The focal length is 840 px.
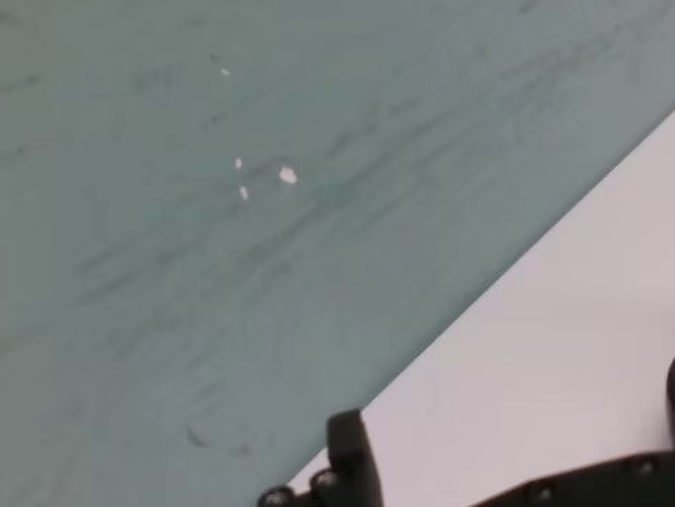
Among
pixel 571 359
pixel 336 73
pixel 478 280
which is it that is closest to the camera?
pixel 571 359

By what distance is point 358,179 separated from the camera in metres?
0.441

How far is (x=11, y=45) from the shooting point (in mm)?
332

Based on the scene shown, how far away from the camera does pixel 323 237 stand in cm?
42.8

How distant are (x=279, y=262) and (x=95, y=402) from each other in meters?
0.109

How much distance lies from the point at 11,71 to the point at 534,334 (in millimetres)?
273

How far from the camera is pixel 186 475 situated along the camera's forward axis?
1.253 feet

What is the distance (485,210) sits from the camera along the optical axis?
0.501m

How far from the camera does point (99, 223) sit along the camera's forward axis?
35.5cm

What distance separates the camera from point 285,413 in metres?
0.414

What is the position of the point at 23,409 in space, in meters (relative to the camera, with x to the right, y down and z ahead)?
(-0.124, 0.061, 0.337)

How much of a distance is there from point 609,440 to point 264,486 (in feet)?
0.535

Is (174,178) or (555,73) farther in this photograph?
(555,73)

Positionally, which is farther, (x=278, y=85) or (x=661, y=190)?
(x=661, y=190)

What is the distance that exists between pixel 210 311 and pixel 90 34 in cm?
13.1

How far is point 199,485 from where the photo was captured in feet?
1.267

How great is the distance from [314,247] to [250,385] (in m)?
0.076

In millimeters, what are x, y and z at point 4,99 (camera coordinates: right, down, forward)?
(-130, -60, 331)

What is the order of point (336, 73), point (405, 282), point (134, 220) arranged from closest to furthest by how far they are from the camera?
point (134, 220) → point (336, 73) → point (405, 282)

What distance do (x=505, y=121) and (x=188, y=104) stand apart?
214 mm

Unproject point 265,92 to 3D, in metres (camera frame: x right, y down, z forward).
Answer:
(-0.035, -0.078, 0.405)

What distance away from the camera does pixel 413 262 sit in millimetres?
466

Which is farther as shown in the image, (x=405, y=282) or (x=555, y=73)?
(x=555, y=73)
